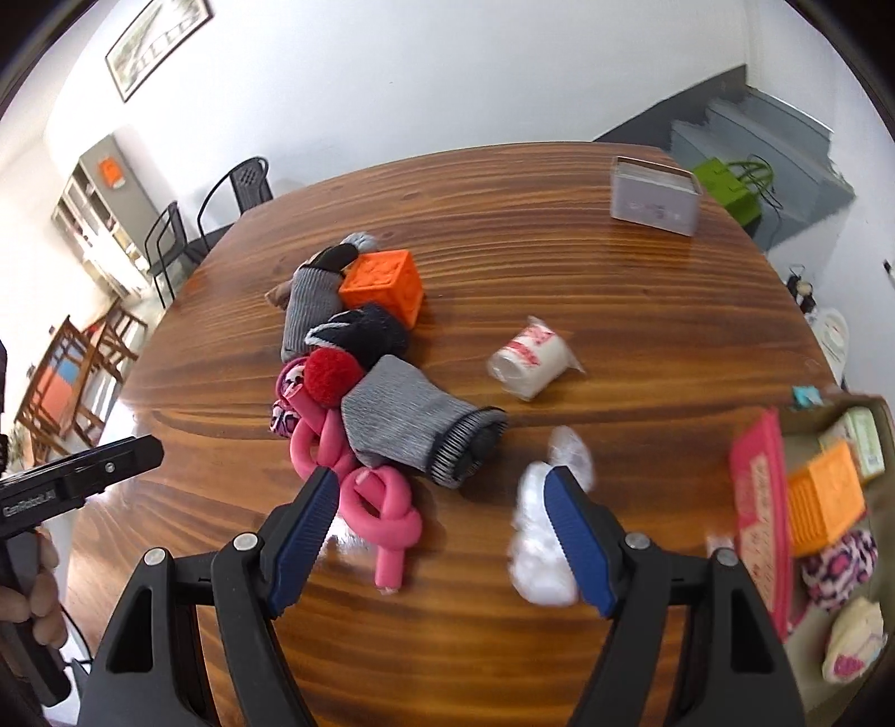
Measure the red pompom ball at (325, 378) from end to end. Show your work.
Physical span ~ 3.8 cm
Edges: (311, 397), (347, 352)
Apparent span = sqrt((347 - 311)**2 + (397 - 352)**2) = 58 px
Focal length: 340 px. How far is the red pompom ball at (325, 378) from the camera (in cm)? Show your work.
Distance from the camera = focal length * physical span / apparent span = 340 * 3.8 / 58 = 22.3 cm
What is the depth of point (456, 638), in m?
0.157
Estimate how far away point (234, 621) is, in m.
0.046
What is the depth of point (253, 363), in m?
0.334
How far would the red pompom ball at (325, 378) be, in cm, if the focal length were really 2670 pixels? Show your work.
Distance from the camera = focal length * physical span / apparent span = 2670 * 3.8 / 58 = 174.9 cm
